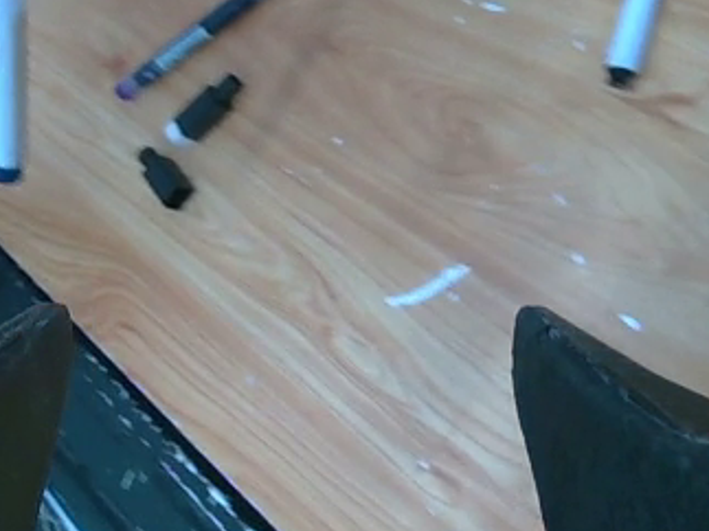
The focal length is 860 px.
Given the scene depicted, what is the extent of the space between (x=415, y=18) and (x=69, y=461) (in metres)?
0.25

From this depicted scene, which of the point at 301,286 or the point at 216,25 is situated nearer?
the point at 301,286

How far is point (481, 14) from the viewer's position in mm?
318

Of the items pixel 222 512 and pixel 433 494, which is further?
pixel 222 512

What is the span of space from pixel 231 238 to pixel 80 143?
0.383 feet

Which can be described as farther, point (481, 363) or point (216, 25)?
point (216, 25)

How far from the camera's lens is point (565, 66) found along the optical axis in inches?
11.73

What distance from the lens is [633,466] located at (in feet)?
0.33

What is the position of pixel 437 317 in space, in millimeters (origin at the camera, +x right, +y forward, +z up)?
(29, 309, -18)

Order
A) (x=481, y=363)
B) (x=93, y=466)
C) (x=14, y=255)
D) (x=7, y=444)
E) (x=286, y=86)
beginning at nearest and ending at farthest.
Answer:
(x=7, y=444), (x=481, y=363), (x=286, y=86), (x=93, y=466), (x=14, y=255)

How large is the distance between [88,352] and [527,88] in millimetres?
234

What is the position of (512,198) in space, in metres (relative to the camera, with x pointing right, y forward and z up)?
(0.055, 0.301, 0.024)

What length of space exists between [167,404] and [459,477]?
5.36 inches

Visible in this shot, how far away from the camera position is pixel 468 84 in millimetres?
316

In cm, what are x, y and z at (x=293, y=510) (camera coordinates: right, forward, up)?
(-2.4, 32.8, -9.2)

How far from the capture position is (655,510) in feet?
0.31

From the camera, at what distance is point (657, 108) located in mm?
280

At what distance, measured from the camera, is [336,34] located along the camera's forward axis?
0.35 metres

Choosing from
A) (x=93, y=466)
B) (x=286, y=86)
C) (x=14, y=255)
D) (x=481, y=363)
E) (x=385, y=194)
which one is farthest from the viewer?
(x=14, y=255)

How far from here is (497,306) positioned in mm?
299

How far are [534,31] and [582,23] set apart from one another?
0.68 inches

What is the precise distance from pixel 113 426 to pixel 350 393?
12.4cm

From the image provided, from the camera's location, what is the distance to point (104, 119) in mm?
417
